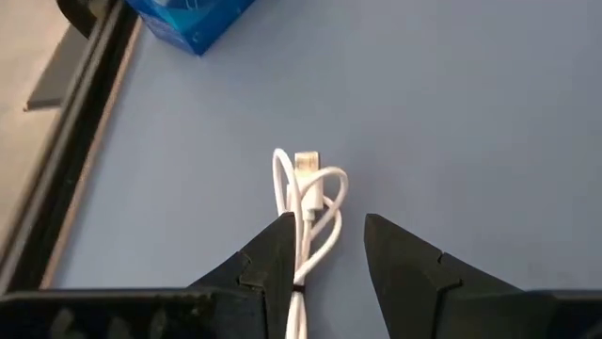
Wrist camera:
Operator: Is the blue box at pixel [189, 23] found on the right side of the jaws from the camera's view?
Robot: no
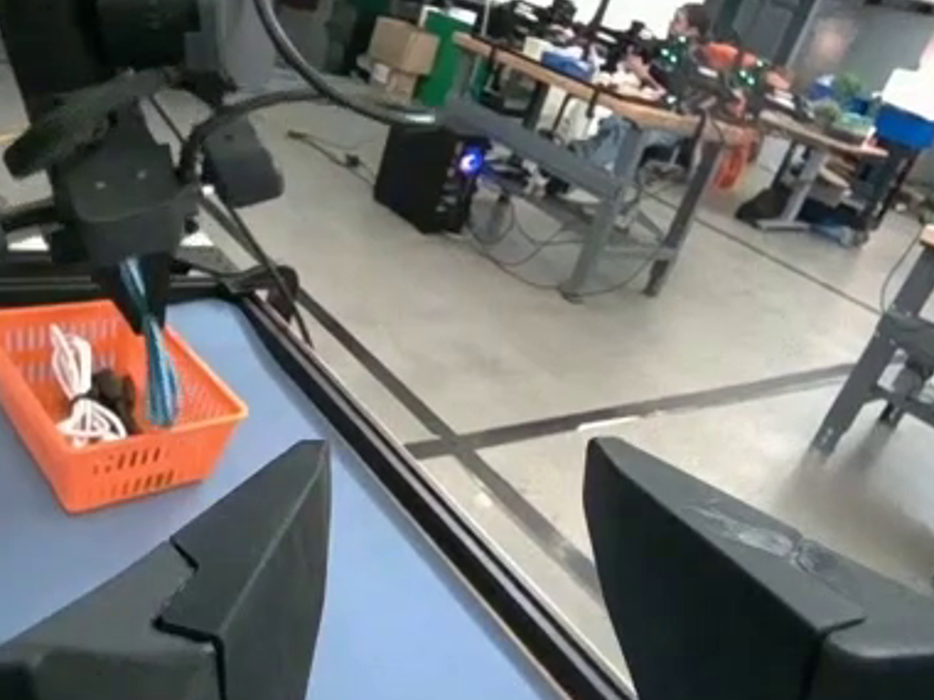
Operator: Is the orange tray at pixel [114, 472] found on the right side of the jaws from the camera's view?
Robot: no
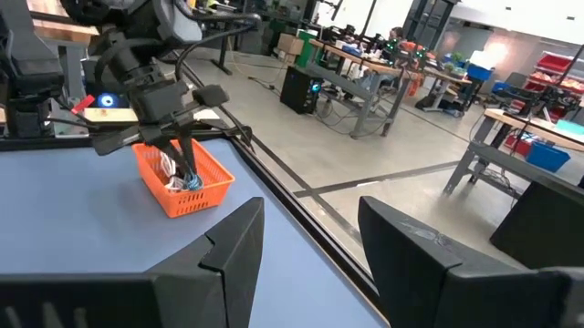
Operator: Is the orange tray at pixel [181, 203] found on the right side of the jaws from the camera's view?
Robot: no
